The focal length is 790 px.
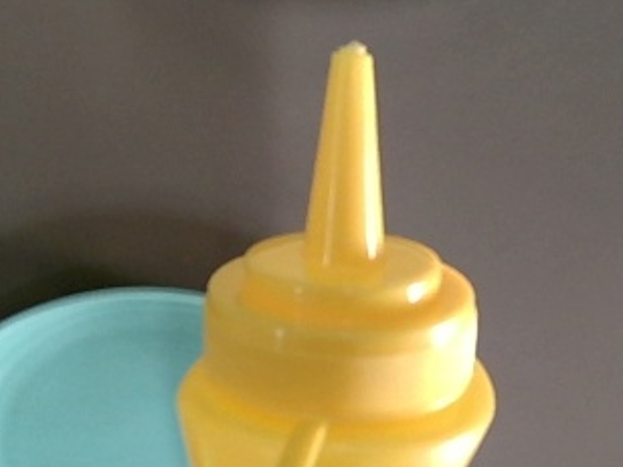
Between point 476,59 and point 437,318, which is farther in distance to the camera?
point 476,59

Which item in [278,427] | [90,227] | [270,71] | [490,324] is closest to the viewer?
[278,427]

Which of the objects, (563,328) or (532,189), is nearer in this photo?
(532,189)

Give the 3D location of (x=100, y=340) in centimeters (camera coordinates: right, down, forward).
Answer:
(-8.3, 4.3, 31.9)

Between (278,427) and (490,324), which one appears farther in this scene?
(490,324)

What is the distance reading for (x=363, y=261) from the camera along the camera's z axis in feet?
0.348

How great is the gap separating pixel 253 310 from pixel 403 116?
20.5cm

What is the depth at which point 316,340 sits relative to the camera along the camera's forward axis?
0.306 feet

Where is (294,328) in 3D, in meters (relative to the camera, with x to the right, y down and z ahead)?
(-0.002, 0.012, 0.095)

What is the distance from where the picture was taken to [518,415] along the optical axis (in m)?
0.354

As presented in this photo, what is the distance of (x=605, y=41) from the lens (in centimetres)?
28.3

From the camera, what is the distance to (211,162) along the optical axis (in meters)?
0.298

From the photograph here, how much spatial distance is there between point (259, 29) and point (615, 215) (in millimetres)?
160

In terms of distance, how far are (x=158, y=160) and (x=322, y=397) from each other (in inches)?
8.54

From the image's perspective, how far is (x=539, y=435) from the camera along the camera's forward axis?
36.0 cm

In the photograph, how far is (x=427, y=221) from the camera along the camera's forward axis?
0.311 m

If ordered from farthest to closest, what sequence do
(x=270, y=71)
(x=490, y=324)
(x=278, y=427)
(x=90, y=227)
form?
(x=490, y=324) → (x=90, y=227) → (x=270, y=71) → (x=278, y=427)

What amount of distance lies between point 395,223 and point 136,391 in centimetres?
12.9

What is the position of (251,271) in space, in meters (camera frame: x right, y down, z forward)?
(-0.008, 0.005, 0.105)

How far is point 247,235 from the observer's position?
12.20 inches

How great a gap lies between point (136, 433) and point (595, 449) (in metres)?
0.215

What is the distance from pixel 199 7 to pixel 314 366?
0.684 feet

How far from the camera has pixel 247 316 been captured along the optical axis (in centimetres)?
9.8
